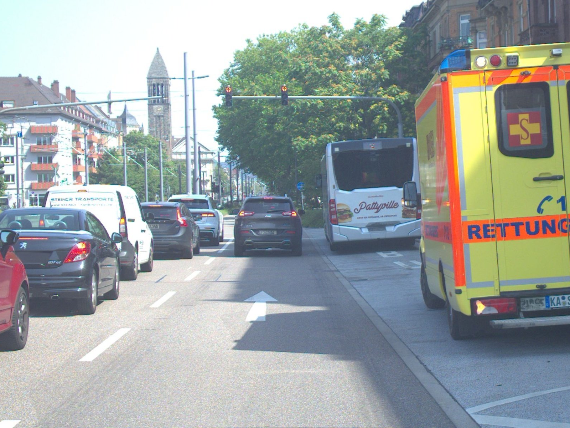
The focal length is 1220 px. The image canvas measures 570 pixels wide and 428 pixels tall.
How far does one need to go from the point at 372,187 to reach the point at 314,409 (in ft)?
79.0

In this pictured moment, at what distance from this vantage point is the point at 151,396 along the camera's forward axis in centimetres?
927

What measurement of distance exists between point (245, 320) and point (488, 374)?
5232 mm

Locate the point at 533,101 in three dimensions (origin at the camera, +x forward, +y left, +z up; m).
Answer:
(14.55, -2.97, 1.33)

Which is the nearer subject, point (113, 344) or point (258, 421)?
point (258, 421)

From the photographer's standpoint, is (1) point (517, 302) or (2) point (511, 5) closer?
(1) point (517, 302)

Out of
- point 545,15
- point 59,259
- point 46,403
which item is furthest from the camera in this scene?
point 545,15

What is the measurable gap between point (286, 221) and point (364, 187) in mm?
2261

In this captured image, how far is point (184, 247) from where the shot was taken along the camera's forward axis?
3125cm

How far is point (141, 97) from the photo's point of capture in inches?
1942

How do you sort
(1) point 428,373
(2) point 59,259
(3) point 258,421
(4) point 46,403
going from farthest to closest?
(2) point 59,259, (1) point 428,373, (4) point 46,403, (3) point 258,421

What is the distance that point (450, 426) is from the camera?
26.1ft

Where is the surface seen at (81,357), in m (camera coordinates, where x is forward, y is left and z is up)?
(11.51, 1.92, -1.34)

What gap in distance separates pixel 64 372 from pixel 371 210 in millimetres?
22314

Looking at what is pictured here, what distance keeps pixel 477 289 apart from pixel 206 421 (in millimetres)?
3650

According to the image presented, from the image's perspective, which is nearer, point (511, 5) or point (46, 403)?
point (46, 403)

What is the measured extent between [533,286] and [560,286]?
232 mm

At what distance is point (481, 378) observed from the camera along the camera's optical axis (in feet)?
33.0

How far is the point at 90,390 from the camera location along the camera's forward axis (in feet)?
31.0

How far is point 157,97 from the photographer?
4926cm

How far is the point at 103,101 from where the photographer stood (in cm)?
4931

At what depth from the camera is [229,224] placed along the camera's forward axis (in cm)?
3919

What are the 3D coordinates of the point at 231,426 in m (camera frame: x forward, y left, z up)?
(7.97, 0.35, -1.37)
